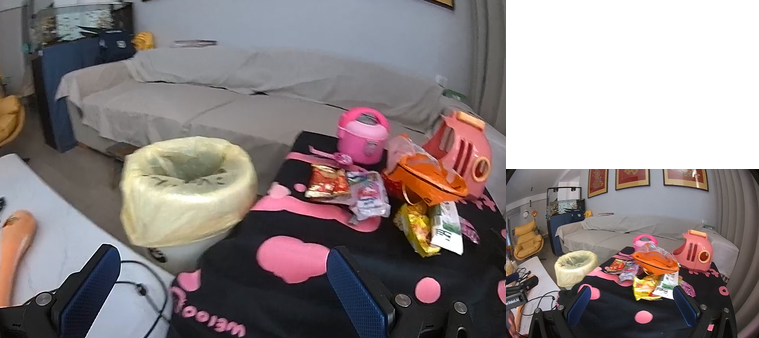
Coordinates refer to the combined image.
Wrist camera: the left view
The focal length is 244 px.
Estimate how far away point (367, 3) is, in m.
1.00
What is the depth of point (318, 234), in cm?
31.3
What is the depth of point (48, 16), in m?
1.29
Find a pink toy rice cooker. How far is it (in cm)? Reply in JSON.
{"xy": [363, 136], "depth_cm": 44.2}
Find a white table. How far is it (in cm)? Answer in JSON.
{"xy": [71, 243], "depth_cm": 41.4}
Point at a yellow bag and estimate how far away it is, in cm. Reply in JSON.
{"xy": [188, 190], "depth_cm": 36.9}
